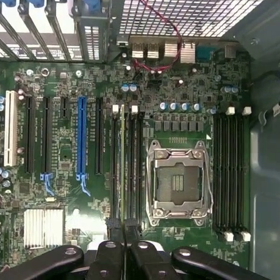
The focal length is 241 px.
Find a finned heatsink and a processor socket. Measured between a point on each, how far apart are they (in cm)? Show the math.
Finned heatsink: pixel (44, 226), depth ≈ 27.7 cm
Processor socket: pixel (178, 182), depth ≈ 29.1 cm
Difference across the image ≈ 16.5 cm
Depth difference = 29.1 - 27.7 = 1.4 cm
Distance = sqrt(difference across the image^2 + depth difference^2) = sqrt(16.5^2 + 1.4^2) = 16.6 cm
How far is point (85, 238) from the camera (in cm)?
28.7
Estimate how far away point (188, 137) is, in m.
0.295
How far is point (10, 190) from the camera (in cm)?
28.5
